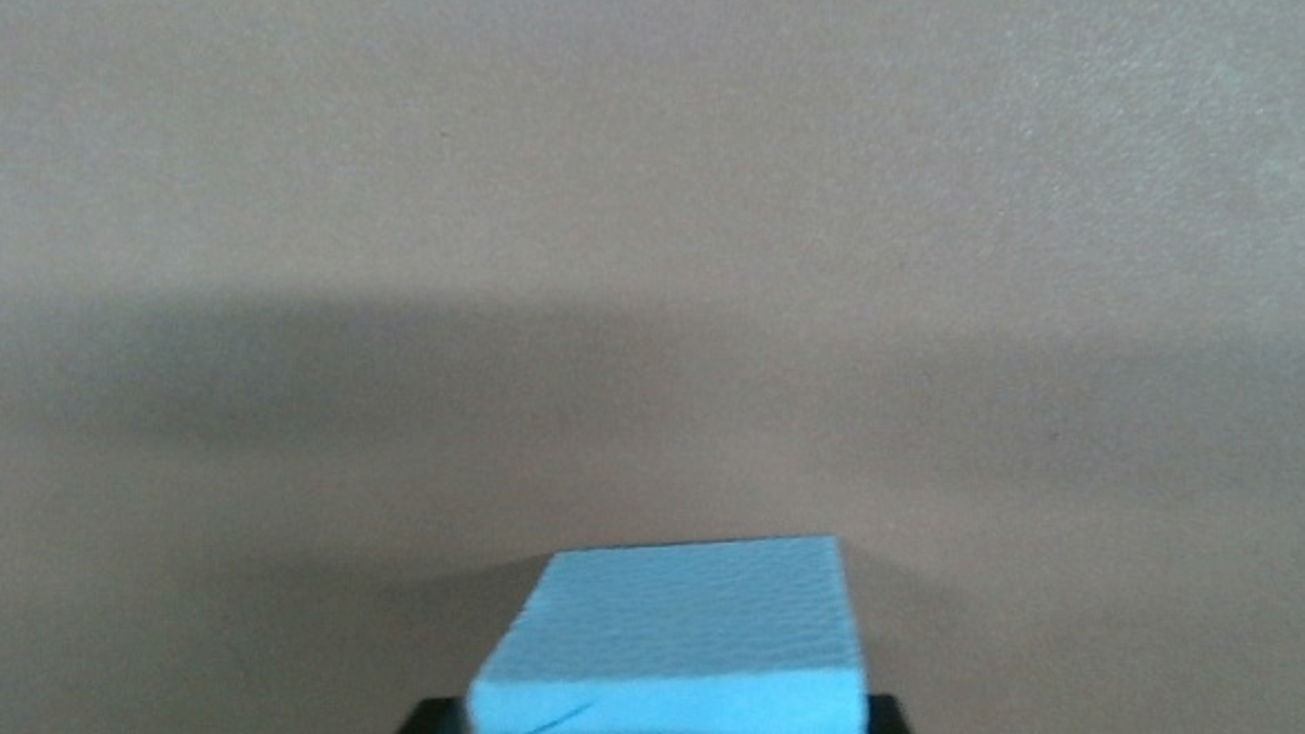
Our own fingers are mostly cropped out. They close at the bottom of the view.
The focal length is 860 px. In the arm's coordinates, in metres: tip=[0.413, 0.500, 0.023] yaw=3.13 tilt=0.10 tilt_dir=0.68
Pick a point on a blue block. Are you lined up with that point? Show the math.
Blue block: at (670, 701)
Going straight down, the gripper lands at: (660, 730)
Offset right in the picture ≈ 0.007 m
Offset up in the picture ≈ 0.027 m
Picture right, in the arm's axes = (cos(yaw), sin(yaw)) = (cos(3.13), sin(3.13)) = (-1.000, 0.012)
Picture up, in the arm's axes = (-sin(yaw), cos(yaw)) = (-0.012, -1.000)
Move = offset right × picture right + offset up × picture up = 0.007 × (-1.000, 0.012) + 0.027 × (-0.012, -1.000) = (-0.007, -0.027) m
New position = tip + move = (0.413, 0.500) + (-0.007, -0.027) = (0.406, 0.473) m
Distance to move = √((-0.007)² + (-0.027)²) = 0.028 m
Lined up (within 0.02 m)? 0.028 ≥ 0.02, so no
